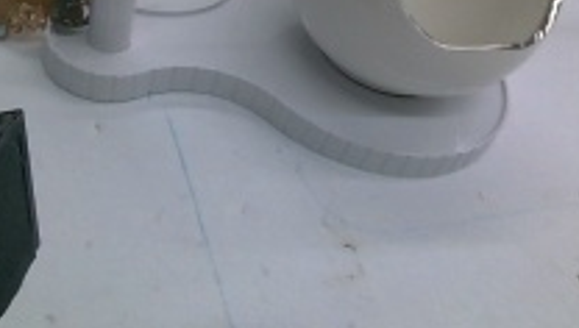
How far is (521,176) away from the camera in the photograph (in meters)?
0.326

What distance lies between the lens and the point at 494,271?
0.279 m

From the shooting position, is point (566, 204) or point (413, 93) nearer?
point (413, 93)

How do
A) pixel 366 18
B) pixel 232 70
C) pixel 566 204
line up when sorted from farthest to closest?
pixel 566 204
pixel 232 70
pixel 366 18

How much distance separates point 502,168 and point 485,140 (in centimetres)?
1.9

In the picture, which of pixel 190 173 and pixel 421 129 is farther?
pixel 421 129

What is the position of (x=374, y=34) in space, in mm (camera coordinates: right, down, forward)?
(37, -57, 265)

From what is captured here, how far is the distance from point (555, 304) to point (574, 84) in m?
0.185

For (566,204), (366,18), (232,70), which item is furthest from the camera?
(566,204)

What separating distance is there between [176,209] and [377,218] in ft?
0.297

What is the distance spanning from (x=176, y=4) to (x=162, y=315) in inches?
6.72

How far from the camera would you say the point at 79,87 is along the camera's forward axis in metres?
0.269

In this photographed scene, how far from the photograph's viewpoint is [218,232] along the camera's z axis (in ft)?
0.815

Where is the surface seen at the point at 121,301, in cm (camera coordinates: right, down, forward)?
(-6.0, 4.8, 21.8)

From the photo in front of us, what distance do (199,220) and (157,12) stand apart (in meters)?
0.121

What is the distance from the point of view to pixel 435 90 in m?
0.290

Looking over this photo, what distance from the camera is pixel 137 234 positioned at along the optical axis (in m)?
0.237

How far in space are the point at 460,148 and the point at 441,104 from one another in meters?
0.031

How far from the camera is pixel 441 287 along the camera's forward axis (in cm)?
26.4

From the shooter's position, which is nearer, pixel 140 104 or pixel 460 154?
pixel 140 104

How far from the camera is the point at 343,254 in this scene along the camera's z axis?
10.24 inches

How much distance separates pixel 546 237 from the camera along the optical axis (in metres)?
0.302

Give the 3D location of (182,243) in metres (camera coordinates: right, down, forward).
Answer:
(-0.042, 0.031, 0.240)
